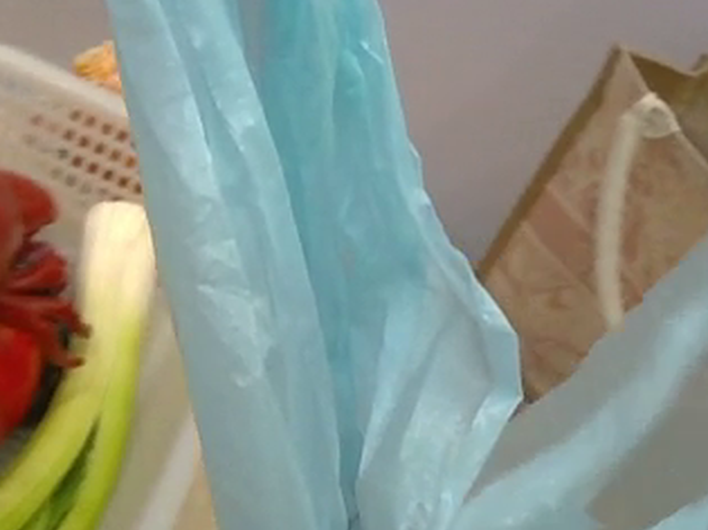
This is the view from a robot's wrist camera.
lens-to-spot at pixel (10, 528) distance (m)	0.367
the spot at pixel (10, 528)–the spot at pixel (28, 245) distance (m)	0.196
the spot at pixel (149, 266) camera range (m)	0.543
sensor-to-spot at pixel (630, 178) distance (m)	0.598
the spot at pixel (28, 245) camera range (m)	0.515
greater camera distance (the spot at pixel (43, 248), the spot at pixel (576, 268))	spot at pixel (576, 268)
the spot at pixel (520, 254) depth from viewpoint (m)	0.695
